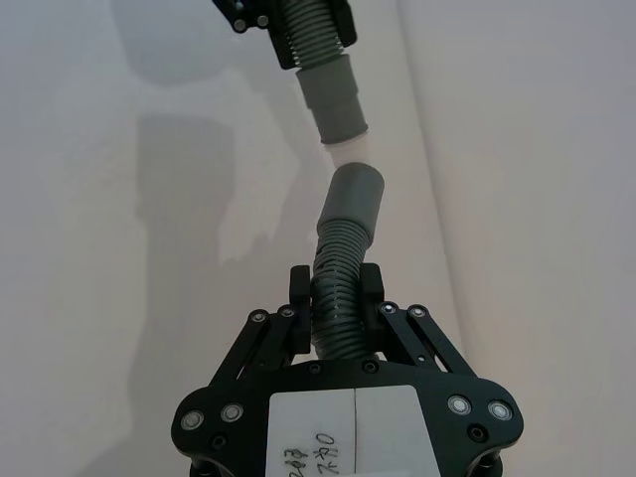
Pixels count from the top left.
Q: i need the depth for point (442, 257)
In cm, please.
A: 28.3 cm
Q: When you look at this picture and think about how far things are from the camera, which would you say is nearer, point (587, 395) or point (447, 402)?
A: point (447, 402)
Q: Tell me which of point (119, 116) and point (494, 325) sits nearer to the lens.
A: point (119, 116)
Q: Estimate the distance between the camera and point (154, 261). In cm, please.
A: 17.0 cm
Q: depth from camera for point (68, 68)
In cm, please.
A: 16.3 cm
Q: Tell me the distance between point (447, 402) and point (494, 325). In cm, please.
A: 22.8 cm
